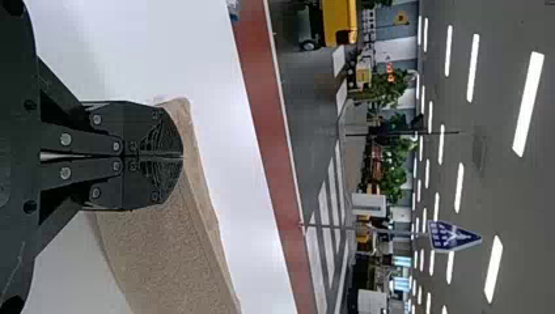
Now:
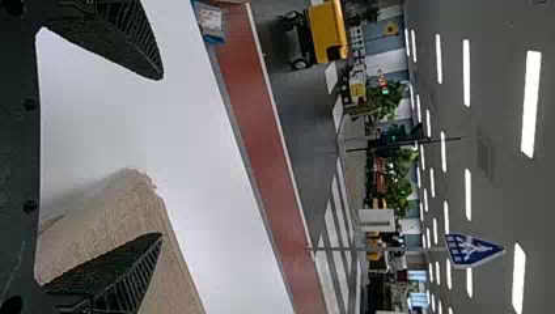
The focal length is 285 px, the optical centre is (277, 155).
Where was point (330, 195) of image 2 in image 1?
[326, 177]
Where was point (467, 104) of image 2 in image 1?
[470, 98]
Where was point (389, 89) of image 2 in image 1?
[395, 77]
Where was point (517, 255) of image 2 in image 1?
[495, 248]
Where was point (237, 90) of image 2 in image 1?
[246, 68]
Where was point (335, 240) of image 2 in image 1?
[326, 218]
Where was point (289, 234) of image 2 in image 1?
[284, 209]
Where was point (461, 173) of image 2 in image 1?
[455, 166]
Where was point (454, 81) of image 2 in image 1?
[460, 76]
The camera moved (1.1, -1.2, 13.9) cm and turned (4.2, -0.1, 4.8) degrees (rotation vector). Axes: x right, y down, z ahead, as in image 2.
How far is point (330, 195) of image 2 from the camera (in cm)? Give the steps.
Match in image 1: (326, 177)
Lens distortion: small
Corrected for the turn = (326, 177) rotated by (-4.2, 0.1, -4.8) degrees = (329, 194)
Disparity in x = 329 - 330 = -1 px, too small to triangulate
Depth by eye ~ 516.5 cm
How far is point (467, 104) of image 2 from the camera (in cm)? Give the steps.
Match in image 1: (470, 98)
Lens distortion: small
Corrected for the turn = (470, 98) rotated by (-4.2, 0.1, -4.8) degrees = (464, 104)
Disparity in x = 464 - 467 = -3 px, too small to triangulate
Depth by eye ~ 544.8 cm
